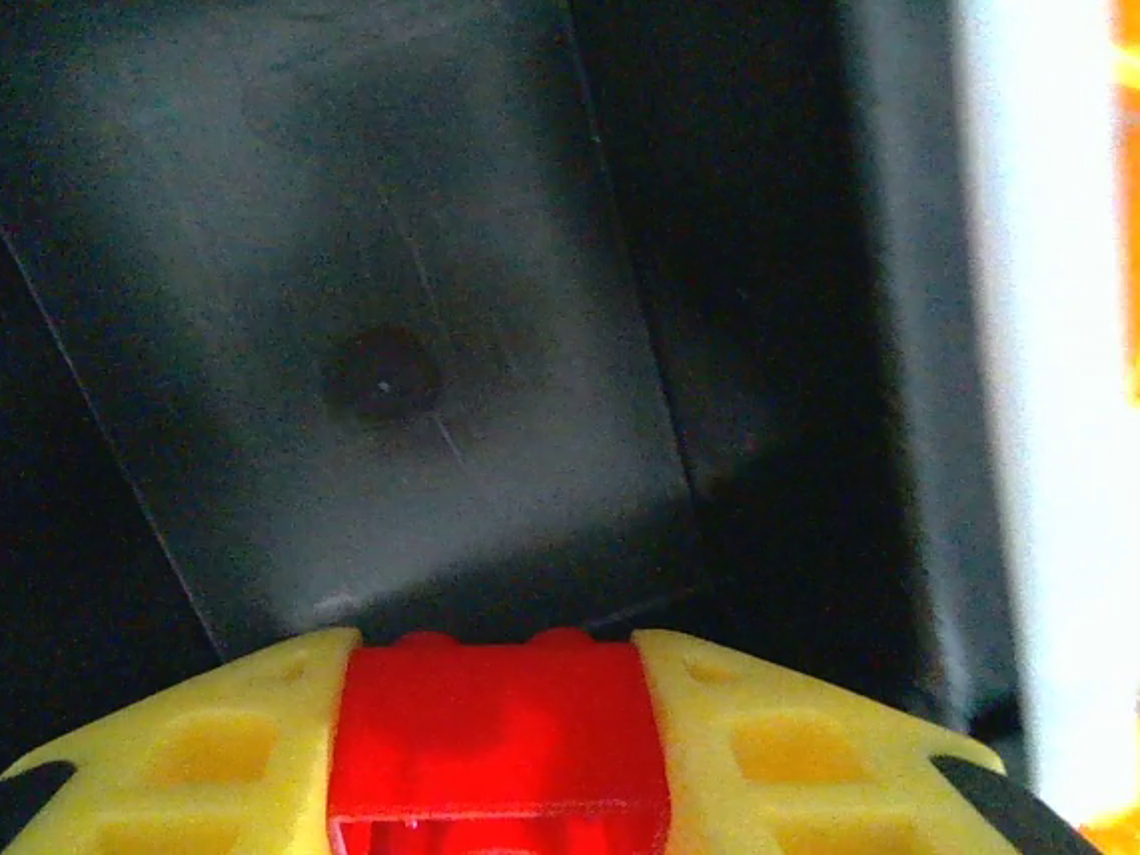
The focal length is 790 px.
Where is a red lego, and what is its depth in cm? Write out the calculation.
Pixel: (502, 738)
Edge pixels: (334, 743), (659, 743)
Size in pixels = 659 − 334 = 325 px
True size ≈ 2.8 cm
Depth = focal length × true size ÷ size in pixels = 790 × 2.8 ÷ 325 = 6.8 cm
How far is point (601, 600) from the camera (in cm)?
16.1
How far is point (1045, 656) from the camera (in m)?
0.080
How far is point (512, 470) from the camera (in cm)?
14.9
